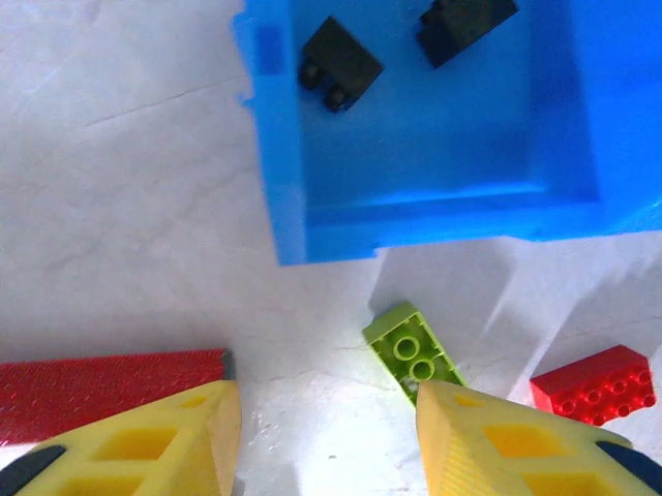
If objects are stored in an array ordered by image column, with index 0 at the left, which gets index 0: the opaque lime-green lego at 413,351 or the red lego at 594,385? -> The opaque lime-green lego
With left and right reversed by mistake, which of the red lego at 594,385 or the opaque lime-green lego at 413,351 would be picked as 'the one on the left'? -> The red lego
